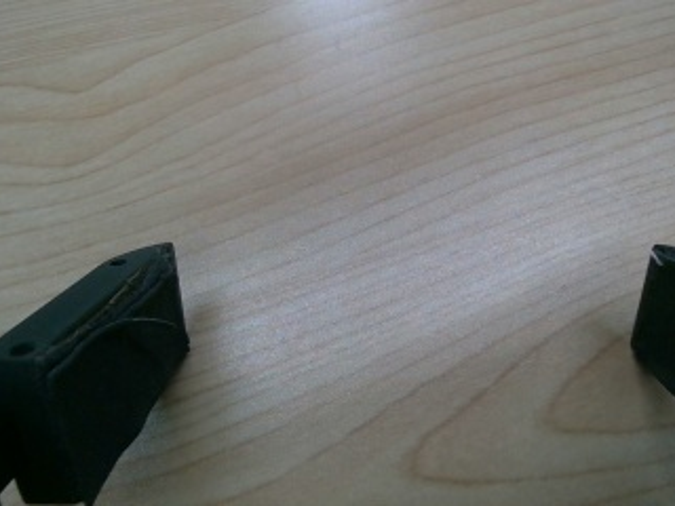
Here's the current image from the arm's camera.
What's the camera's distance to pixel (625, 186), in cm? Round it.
Roughly 11 centimeters

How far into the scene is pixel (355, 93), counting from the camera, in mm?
Roughly 123 millimeters

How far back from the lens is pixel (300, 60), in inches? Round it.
Roughly 5 inches

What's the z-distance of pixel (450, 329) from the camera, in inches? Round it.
Roughly 4 inches

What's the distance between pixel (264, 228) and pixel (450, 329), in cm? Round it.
Roughly 5 centimeters

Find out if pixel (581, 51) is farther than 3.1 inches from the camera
Yes

